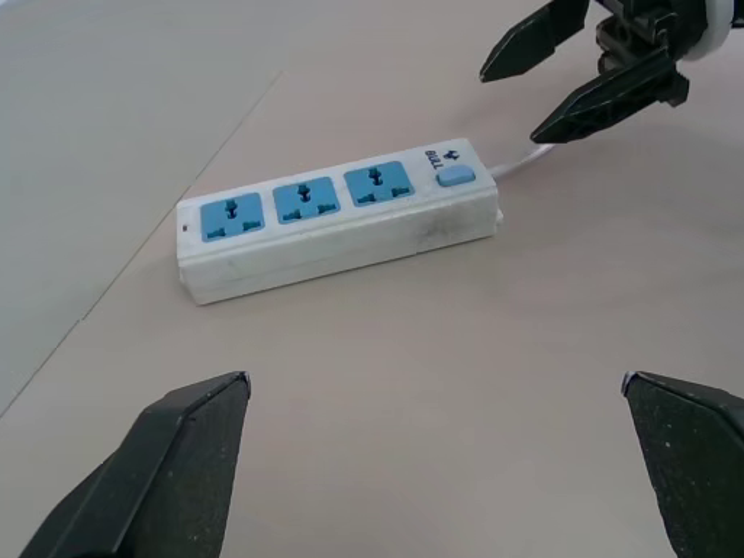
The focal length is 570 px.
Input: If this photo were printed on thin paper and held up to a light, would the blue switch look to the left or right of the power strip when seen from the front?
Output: right
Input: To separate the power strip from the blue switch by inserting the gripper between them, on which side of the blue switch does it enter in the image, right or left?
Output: left
